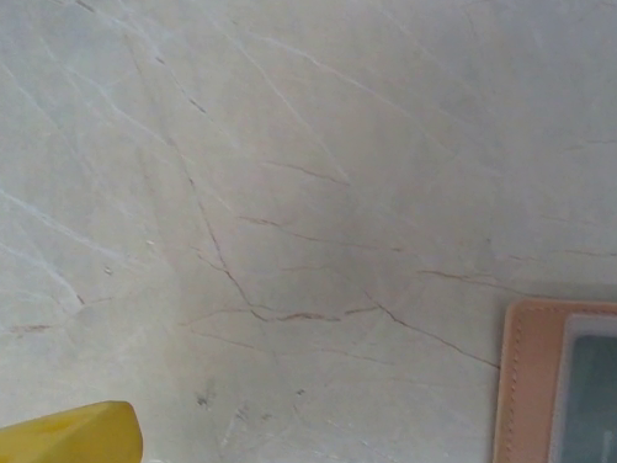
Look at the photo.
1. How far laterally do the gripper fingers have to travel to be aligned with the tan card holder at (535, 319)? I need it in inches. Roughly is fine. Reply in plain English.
The sideways correction needed to align the end effector with the tan card holder at (535, 319) is 2 inches right.
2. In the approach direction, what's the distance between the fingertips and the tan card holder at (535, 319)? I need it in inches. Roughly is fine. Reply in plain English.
Ignoring sideways offset, the tan card holder at (535, 319) is ahead of the fingertips along the gripper's pointing direction by 2 inches.
